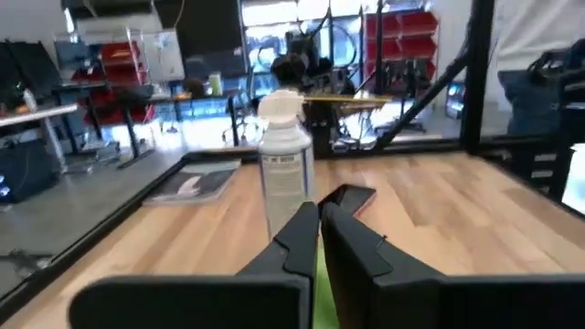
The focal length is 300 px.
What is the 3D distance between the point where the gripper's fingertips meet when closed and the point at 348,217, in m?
0.02

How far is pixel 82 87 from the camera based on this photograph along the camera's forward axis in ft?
12.25

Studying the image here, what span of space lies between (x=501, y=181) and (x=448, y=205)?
0.15 m

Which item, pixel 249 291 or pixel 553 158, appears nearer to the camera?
pixel 249 291

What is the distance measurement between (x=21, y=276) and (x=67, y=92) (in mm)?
4283

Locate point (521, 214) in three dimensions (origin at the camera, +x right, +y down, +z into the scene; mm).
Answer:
(343, 71, 444)

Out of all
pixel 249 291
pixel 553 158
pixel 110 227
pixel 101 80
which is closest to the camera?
pixel 249 291

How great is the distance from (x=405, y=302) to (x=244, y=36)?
4461mm

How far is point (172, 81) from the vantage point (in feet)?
14.17

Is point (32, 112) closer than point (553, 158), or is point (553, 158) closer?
point (553, 158)

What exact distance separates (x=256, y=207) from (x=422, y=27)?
11.755ft

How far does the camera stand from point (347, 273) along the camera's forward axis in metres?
0.07

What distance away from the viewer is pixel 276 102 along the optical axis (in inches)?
12.75

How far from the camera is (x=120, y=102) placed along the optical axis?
3.54 metres

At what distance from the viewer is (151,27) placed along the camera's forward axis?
4.11 metres

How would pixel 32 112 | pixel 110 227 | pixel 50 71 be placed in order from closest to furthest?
pixel 110 227 → pixel 32 112 → pixel 50 71

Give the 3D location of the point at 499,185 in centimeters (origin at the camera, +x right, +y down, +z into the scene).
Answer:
(37.7, 3.3, 54.0)

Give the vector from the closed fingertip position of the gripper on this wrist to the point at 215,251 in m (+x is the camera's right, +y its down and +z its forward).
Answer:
(-0.125, 0.104, 0.319)

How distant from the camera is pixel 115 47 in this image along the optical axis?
4.09 m

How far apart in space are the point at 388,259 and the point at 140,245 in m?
0.48

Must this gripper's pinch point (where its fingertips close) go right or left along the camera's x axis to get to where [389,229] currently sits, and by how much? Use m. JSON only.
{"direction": "right", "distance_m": 0.131}

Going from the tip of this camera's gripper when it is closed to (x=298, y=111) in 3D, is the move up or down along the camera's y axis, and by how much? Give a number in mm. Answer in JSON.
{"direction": "up", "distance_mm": 83}

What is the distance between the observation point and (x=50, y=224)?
2.43 metres

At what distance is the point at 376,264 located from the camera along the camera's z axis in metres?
0.06

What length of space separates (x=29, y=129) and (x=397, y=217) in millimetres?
4256

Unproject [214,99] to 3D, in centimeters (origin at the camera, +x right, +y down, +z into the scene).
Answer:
(-92.4, -78.2, 340.1)
